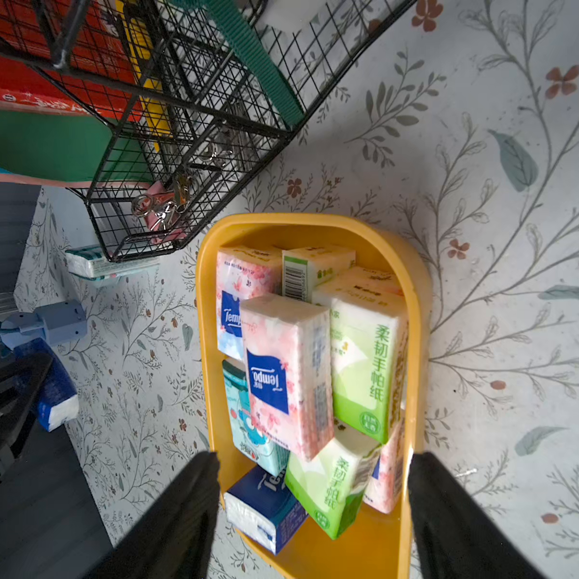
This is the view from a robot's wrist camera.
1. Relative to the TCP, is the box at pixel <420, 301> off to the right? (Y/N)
Y
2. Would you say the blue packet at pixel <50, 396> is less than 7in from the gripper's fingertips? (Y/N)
N
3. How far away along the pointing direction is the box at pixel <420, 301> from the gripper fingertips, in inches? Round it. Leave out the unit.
3
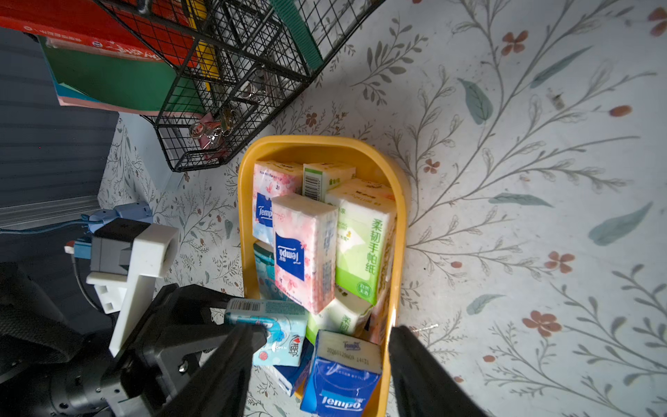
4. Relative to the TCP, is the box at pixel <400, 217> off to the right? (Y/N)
Y
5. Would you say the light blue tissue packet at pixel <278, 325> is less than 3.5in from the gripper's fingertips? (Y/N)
N
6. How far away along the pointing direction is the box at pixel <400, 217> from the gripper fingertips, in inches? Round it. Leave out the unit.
3
